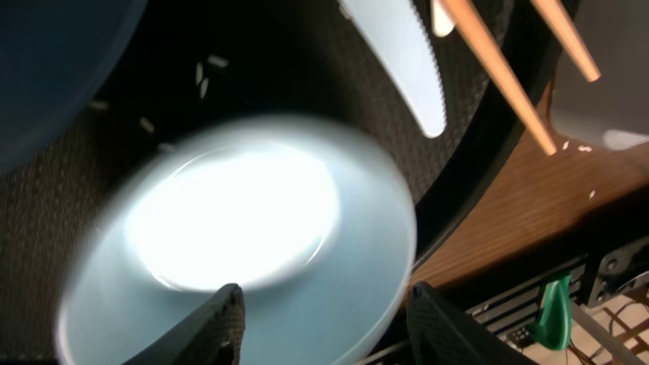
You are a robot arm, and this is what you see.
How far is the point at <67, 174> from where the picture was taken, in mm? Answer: 126 mm
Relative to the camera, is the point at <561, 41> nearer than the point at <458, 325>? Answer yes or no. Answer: No
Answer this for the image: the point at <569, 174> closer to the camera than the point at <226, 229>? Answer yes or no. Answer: No
